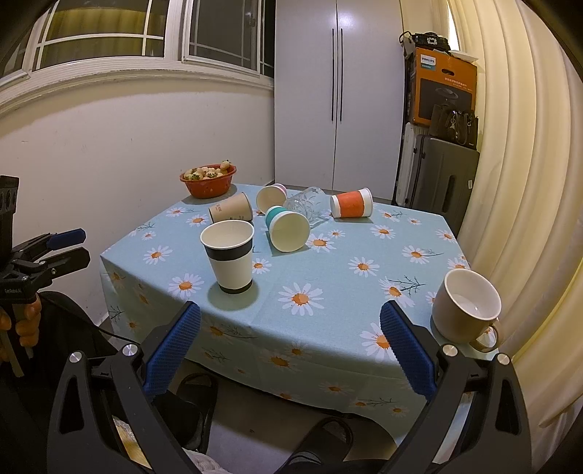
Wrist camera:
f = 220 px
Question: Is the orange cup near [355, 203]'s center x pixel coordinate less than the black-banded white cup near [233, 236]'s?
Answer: No.

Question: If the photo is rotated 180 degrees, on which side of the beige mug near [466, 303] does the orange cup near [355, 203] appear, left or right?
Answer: Right.

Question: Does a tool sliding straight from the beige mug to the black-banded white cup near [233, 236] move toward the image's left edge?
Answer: Yes.

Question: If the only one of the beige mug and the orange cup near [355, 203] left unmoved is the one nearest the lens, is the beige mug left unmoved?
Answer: Yes.

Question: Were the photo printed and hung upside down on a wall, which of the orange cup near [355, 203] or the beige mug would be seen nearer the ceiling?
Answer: The beige mug.

